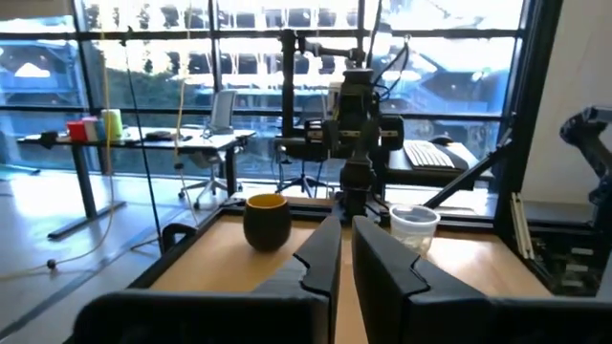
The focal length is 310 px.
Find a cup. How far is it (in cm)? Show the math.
Location: (266, 224)
Edges: (267, 194), (267, 251)
Size in pixels = 251 - 194 = 57 px
True size ≈ 12.4 cm
Depth = focal length × true size / size in pixels = 310 × 12.4 / 57 = 67.4 cm
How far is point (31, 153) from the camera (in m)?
3.753
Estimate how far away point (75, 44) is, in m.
3.352
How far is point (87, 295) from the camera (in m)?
1.800
